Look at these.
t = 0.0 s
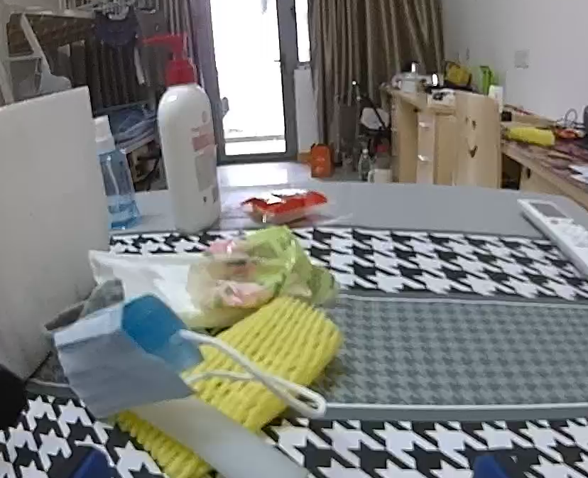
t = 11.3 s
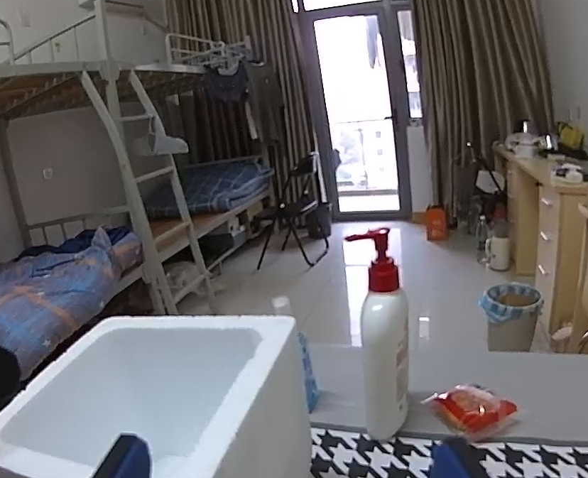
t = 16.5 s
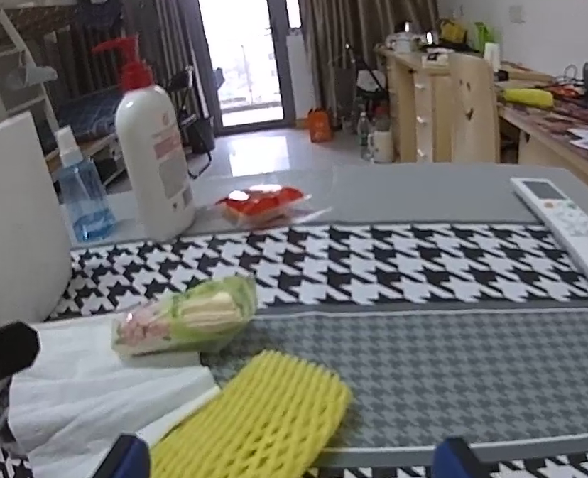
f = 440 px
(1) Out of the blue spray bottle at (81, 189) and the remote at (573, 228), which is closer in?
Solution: remote
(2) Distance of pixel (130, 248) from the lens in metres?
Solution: 0.412
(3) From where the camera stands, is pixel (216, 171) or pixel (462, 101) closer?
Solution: pixel (462, 101)
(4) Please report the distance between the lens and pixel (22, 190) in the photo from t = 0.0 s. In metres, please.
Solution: 0.232
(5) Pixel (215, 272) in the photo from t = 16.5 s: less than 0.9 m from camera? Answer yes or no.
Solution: yes
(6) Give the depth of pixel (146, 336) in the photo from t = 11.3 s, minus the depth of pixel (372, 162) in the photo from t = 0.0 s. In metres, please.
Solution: -2.654
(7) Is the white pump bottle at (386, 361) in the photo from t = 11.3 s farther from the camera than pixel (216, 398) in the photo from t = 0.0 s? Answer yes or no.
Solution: yes
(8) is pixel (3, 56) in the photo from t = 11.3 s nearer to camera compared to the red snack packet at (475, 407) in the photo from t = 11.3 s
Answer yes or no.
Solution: no
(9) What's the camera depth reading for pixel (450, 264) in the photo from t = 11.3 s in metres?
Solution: 2.807
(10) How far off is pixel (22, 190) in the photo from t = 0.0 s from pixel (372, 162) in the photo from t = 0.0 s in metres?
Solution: 2.879
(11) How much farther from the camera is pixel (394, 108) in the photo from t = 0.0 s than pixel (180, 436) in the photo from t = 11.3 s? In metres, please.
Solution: 2.460
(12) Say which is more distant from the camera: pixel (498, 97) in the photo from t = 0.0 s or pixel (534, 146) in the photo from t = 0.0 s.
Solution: pixel (498, 97) in the photo from t = 0.0 s
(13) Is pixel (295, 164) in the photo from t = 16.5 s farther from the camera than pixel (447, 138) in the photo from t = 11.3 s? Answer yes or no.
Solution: no
